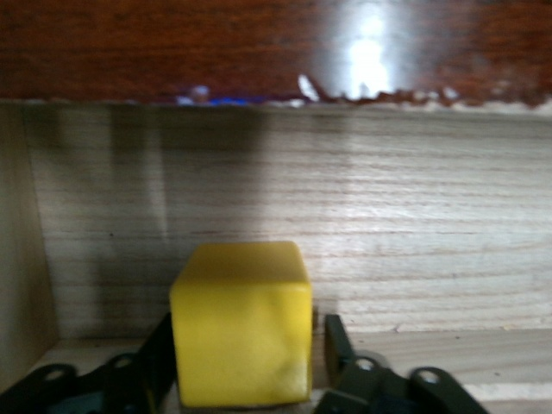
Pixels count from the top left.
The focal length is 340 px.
From the lens, the yellow block located at [242, 341] is about 12 cm away.
The camera's distance to point [268, 254] comes out to 14 cm.
Out of point [291, 184] and point [433, 62], the one further from the camera is point [291, 184].
